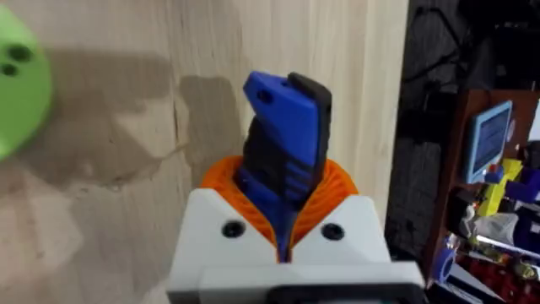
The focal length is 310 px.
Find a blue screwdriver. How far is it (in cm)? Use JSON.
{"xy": [283, 143], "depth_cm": 15.8}
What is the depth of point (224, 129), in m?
0.26
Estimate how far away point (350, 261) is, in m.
0.12
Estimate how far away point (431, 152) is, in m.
2.65
